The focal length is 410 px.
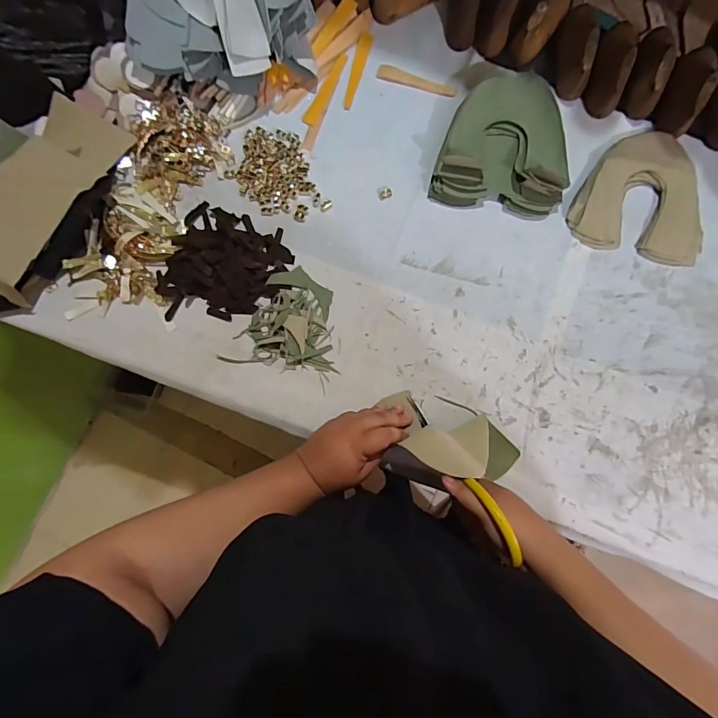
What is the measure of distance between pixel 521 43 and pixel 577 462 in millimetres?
566

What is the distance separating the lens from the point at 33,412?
1089 mm

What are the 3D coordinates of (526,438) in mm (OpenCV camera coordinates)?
(215, 101, 525)

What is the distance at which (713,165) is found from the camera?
57.3 centimetres

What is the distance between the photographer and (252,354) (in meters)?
0.531

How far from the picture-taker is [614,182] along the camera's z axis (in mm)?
546

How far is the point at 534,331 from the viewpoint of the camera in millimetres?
543

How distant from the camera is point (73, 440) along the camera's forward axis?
1.263m

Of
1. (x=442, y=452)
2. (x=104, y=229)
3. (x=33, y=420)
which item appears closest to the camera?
(x=442, y=452)

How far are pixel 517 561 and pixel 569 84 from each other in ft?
1.986

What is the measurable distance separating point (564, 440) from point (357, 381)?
10.85 inches

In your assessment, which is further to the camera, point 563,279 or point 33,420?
point 33,420

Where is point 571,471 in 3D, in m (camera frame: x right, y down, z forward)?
(0.269, 0.143, 0.518)

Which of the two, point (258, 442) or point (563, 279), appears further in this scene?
point (258, 442)

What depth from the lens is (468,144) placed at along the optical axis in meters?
0.543

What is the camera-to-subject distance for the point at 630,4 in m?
0.742

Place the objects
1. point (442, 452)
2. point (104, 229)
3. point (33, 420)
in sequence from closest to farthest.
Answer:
point (442, 452) < point (104, 229) < point (33, 420)

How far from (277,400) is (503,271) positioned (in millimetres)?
345

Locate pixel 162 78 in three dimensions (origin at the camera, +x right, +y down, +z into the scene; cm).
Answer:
(-26.4, -37.6, 55.0)

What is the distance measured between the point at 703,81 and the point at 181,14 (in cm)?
67.0

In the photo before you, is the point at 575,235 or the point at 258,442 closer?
the point at 575,235

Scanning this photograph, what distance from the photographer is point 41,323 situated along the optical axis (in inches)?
21.14

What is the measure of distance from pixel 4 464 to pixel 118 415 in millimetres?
284
